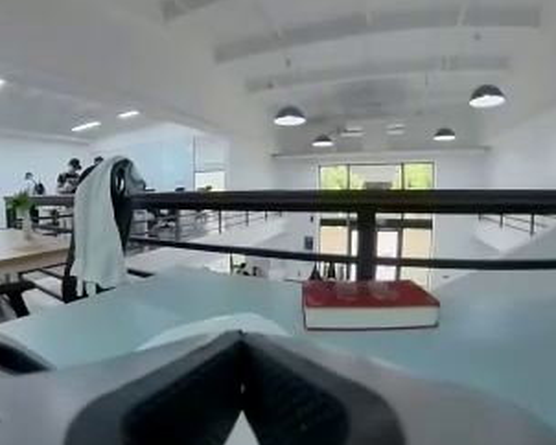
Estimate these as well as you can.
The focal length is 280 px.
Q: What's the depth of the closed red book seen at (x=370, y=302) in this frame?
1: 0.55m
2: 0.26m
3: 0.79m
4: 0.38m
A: 1: 0.55m
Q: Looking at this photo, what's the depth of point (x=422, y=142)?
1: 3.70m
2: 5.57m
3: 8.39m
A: 2: 5.57m
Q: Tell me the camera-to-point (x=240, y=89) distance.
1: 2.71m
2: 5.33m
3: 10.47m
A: 2: 5.33m
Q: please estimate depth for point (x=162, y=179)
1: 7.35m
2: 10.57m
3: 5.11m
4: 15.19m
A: 3: 5.11m
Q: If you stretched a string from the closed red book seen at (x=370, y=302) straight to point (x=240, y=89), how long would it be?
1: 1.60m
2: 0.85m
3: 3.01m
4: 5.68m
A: 4: 5.68m
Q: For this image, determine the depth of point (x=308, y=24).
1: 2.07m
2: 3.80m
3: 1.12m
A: 2: 3.80m
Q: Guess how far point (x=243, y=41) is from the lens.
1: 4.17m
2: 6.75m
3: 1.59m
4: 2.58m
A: 1: 4.17m
